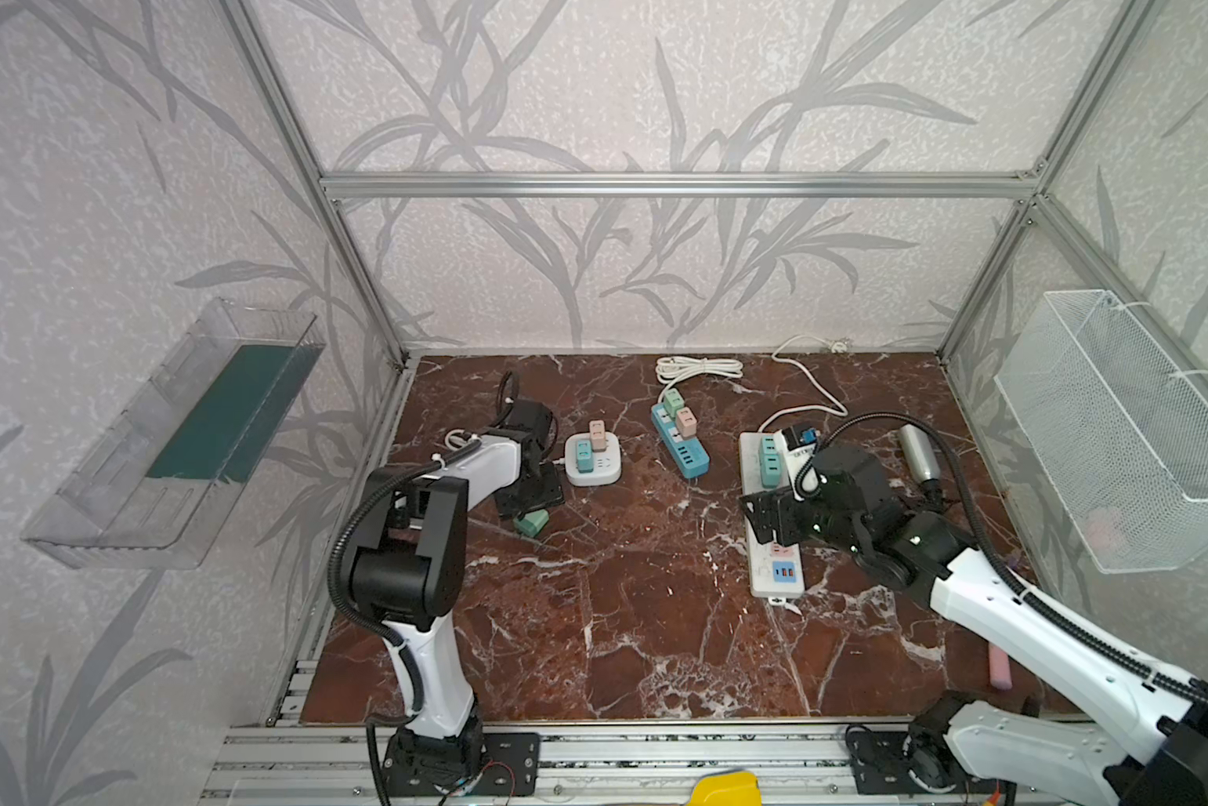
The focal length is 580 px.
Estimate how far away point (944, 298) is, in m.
1.194
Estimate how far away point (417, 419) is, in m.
1.144
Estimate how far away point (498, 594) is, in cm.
90.8
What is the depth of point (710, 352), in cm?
126.8
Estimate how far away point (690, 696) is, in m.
0.816
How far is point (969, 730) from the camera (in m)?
0.624
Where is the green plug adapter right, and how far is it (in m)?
(674, 402), 1.070 m
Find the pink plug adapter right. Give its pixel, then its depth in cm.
(686, 422), 103.8 cm
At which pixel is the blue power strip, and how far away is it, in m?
(687, 455), 1.048 m
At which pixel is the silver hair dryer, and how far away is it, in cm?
(920, 456), 104.3 cm
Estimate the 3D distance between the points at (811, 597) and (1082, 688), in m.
0.467
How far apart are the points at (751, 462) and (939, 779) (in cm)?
52.0
